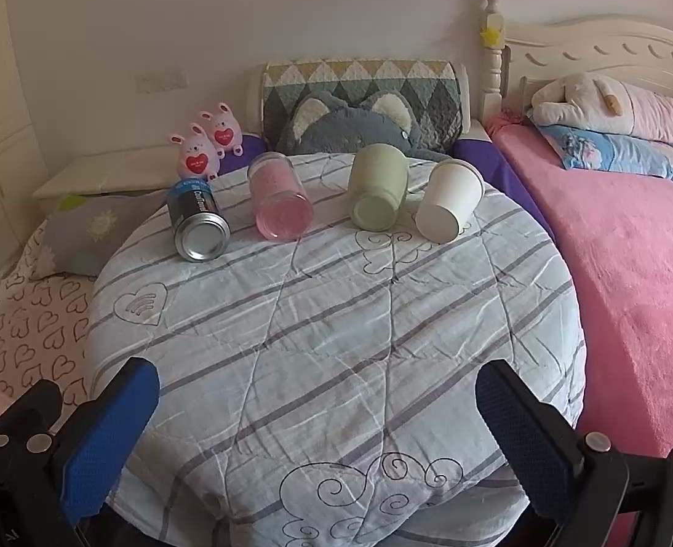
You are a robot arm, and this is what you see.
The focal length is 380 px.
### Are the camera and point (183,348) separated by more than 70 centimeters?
No.

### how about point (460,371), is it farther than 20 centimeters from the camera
Yes.

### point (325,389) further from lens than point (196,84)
No.

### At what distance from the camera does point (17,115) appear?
140.4 centimeters.

